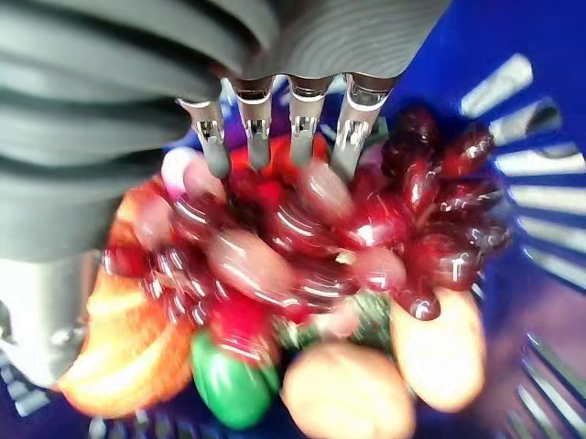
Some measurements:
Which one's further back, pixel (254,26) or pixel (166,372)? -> pixel (166,372)
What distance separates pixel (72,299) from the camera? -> 103 mm
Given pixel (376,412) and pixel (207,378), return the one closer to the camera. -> pixel (376,412)
